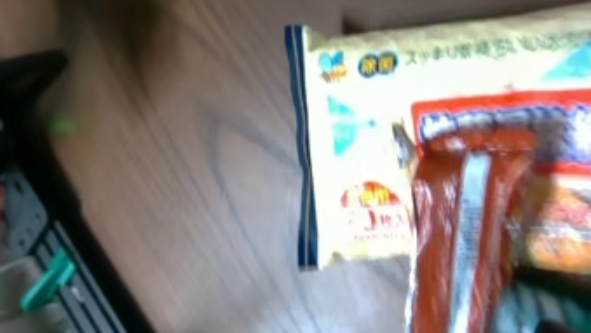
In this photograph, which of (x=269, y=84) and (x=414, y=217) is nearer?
(x=414, y=217)

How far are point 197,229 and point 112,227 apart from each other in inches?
3.72

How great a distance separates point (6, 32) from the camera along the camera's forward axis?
0.503 meters

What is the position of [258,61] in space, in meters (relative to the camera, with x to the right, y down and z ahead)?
(-0.024, -0.067, 0.362)

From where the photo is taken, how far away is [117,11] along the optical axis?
1.392 ft

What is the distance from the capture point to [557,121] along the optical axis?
245mm

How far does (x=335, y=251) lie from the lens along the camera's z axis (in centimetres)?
31.3

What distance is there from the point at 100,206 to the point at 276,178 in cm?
18.0

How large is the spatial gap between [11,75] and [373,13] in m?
0.219

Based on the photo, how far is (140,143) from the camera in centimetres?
42.7

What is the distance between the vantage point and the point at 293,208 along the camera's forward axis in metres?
0.362

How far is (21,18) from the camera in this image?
0.488m

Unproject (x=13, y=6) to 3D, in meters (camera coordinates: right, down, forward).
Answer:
(-0.260, -0.148, 0.494)

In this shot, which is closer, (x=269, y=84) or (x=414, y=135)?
(x=414, y=135)

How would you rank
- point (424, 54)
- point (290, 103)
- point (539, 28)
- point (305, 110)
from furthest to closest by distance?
point (290, 103) → point (305, 110) → point (424, 54) → point (539, 28)

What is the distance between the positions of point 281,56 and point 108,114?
0.553 ft

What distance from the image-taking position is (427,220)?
0.875 ft

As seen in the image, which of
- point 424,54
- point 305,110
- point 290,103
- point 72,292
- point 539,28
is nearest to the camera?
point 539,28

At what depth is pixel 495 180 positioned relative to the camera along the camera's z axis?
24.9 cm

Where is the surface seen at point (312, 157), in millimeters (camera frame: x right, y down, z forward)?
(8, -5, 304)

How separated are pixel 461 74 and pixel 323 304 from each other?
17.0 centimetres

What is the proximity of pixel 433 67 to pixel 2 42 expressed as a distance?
1.393 feet

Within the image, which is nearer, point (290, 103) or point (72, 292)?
point (290, 103)
